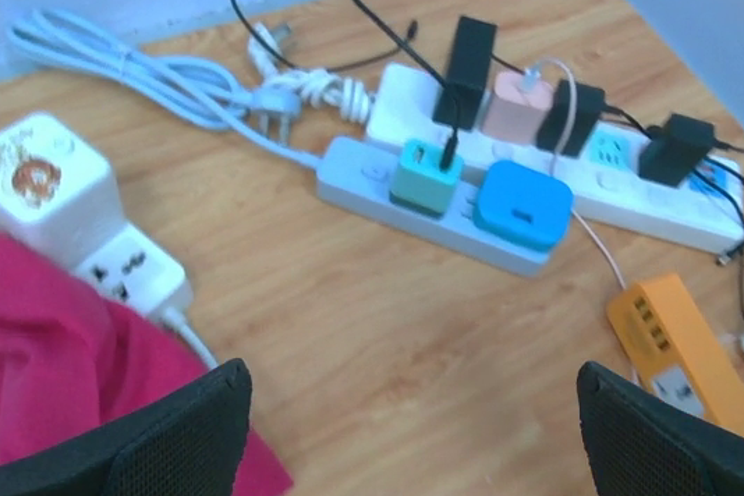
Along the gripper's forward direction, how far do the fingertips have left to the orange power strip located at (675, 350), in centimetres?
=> about 14.1 centimetres
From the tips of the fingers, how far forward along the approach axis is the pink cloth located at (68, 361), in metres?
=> about 0.070 metres
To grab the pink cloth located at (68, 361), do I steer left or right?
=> left
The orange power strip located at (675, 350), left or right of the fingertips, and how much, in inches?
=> 6.5 inches to the right
